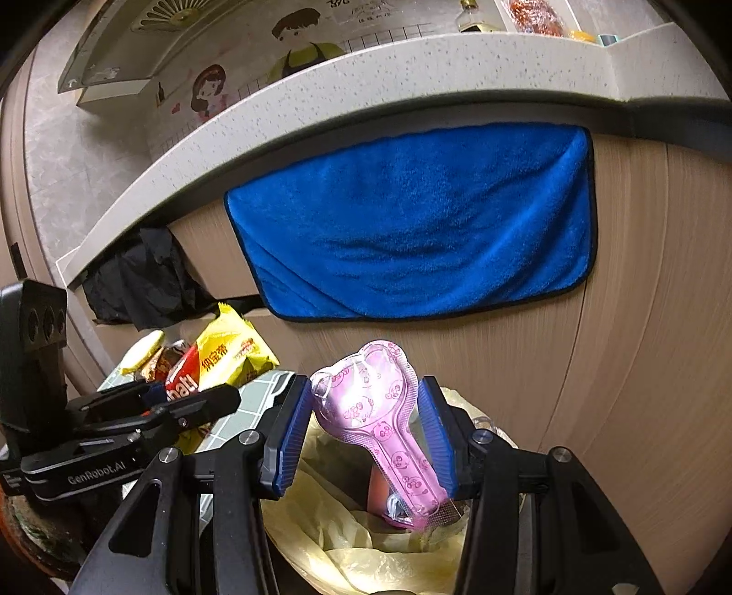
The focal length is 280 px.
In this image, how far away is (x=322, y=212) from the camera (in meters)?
0.244

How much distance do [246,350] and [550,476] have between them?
0.161 metres

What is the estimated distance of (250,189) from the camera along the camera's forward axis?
251 millimetres

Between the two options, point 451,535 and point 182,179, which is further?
point 182,179

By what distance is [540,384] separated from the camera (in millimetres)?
292

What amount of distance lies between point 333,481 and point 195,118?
1209 mm

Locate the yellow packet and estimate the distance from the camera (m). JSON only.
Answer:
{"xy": [228, 361], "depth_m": 0.155}

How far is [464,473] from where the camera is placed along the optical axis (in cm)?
6.5

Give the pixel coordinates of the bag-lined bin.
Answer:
(347, 553)

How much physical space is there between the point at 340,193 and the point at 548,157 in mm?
183

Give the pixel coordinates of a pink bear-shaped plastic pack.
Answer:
(366,403)

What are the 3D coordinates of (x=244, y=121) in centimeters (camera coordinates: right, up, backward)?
(-11.0, 17.2, -19.8)

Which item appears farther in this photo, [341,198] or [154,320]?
[154,320]

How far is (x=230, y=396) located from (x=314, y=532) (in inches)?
5.98

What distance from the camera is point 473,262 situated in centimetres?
23.4

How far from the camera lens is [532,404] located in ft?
1.028

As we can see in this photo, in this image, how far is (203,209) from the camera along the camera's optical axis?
28.7 centimetres

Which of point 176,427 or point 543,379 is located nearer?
point 176,427

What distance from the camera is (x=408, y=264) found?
9.98 inches

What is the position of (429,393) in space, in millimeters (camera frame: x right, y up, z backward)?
(26, -33, -107)
